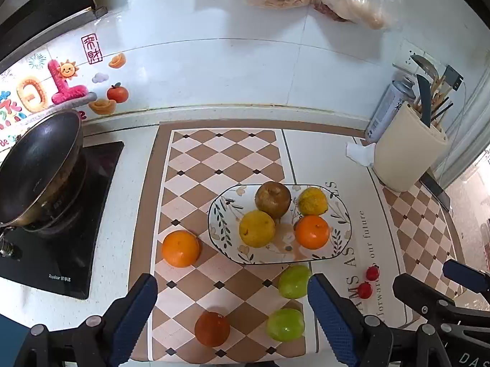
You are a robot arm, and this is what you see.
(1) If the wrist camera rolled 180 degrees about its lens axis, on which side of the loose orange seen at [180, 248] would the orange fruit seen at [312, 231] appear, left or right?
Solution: left
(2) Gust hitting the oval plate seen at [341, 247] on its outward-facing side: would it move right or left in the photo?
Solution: left
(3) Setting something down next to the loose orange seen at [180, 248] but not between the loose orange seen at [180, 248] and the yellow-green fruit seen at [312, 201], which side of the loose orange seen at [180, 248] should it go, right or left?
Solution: left
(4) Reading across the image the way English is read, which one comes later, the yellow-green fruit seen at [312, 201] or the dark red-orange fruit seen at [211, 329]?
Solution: the yellow-green fruit
